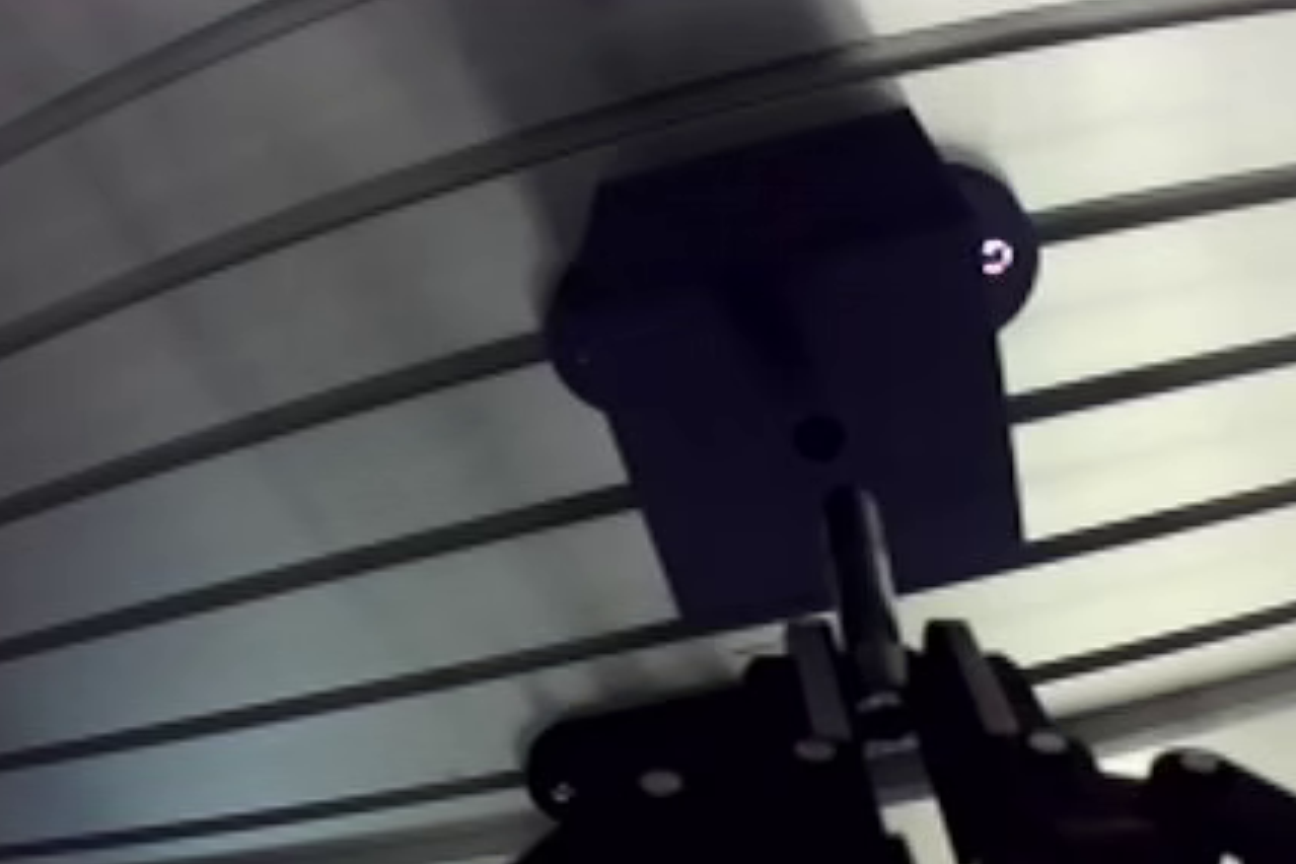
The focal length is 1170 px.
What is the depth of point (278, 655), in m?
0.350
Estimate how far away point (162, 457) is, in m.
0.309
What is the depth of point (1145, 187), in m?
0.254
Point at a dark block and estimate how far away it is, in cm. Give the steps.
Location: (804, 351)
Opposite edges: (604, 416), (1002, 328)
Apparent size = sqrt((1002 - 604)^2 + (416 - 328)^2) = 408 px
Actual size: about 7.5 cm
Depth = focal length * actual size / apparent size = 1170 * 7.5 / 408 = 21.5 cm
